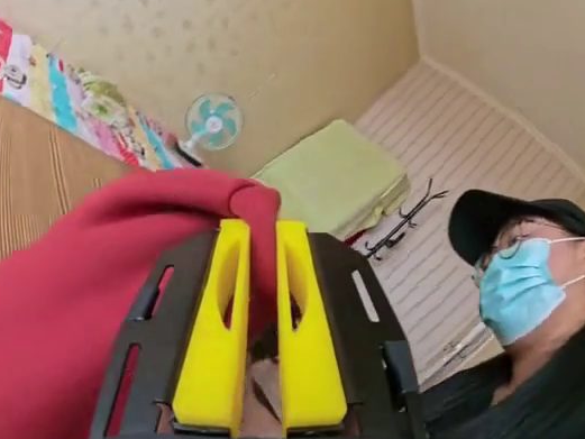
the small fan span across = 0.45 m
